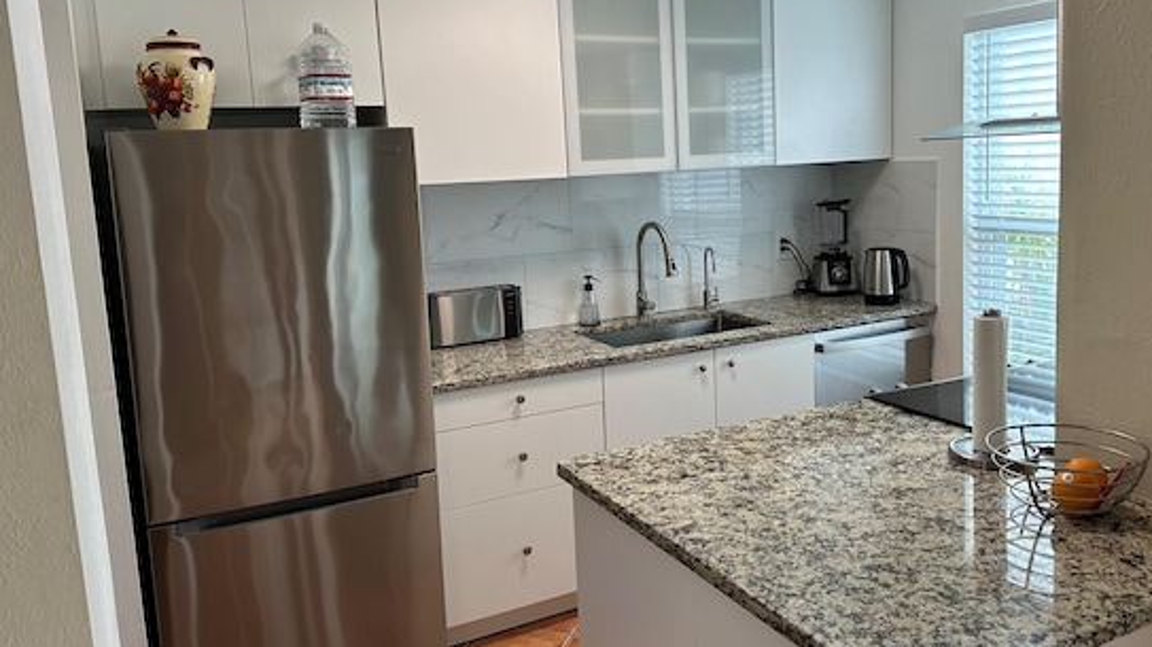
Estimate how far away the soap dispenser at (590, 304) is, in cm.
349.2
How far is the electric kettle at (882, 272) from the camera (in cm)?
371.8
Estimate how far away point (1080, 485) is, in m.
1.475
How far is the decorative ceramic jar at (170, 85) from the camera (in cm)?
233.0
